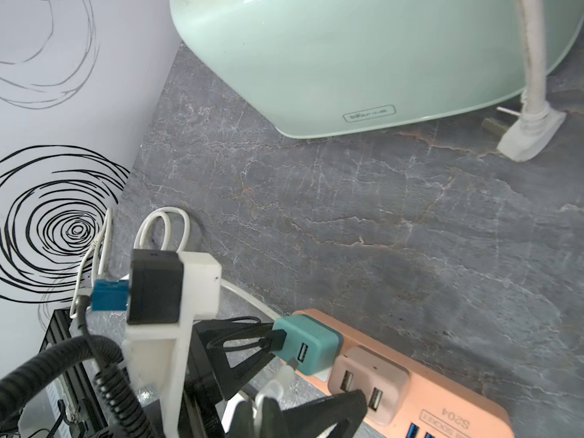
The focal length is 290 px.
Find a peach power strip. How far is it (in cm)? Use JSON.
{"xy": [447, 421], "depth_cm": 18.4}
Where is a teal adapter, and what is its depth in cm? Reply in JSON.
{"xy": [312, 345], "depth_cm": 20.4}
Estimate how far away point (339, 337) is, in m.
0.219
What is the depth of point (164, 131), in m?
0.468
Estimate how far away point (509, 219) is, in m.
0.201
